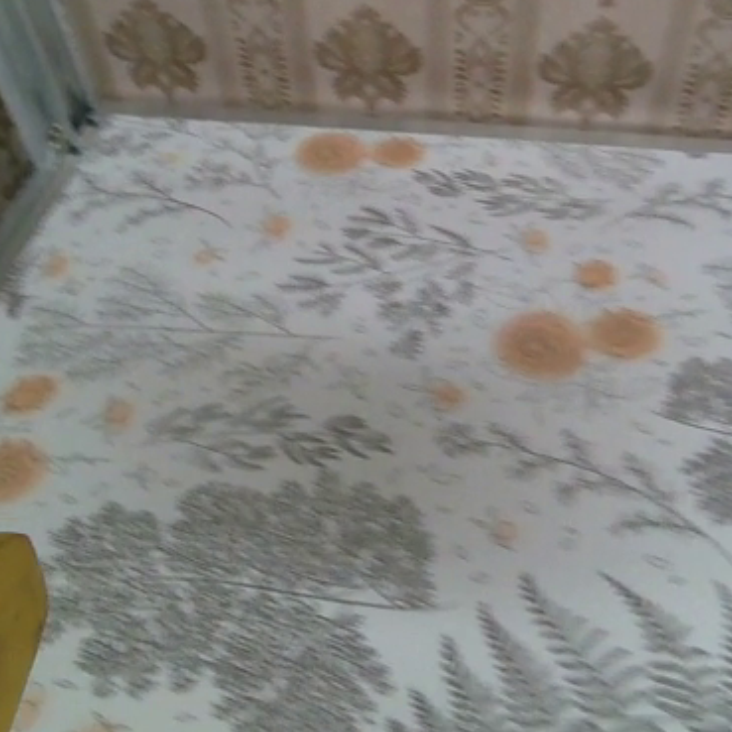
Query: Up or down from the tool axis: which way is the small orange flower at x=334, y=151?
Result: Down.
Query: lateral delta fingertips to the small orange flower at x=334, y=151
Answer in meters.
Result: Left by 0.048 meters.
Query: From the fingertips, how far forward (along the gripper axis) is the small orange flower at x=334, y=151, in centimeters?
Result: 38.3 centimeters.
